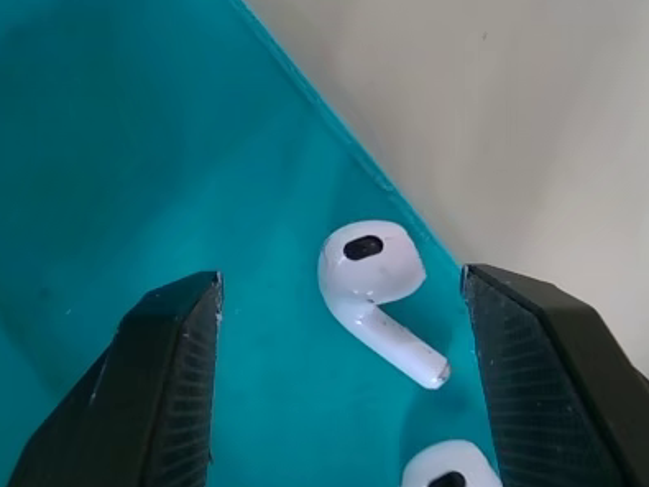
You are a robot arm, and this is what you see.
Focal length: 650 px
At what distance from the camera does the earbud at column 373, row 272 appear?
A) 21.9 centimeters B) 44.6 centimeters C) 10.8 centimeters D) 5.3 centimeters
C) 10.8 centimeters
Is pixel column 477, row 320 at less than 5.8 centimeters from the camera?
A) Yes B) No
B) No
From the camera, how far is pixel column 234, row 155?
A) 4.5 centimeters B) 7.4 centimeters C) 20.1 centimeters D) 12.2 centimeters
D) 12.2 centimeters
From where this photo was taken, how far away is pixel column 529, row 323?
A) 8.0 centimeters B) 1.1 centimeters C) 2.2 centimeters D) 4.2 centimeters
A) 8.0 centimeters
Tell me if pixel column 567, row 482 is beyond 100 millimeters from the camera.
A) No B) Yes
A) No
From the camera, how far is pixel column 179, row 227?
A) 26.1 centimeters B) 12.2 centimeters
B) 12.2 centimeters
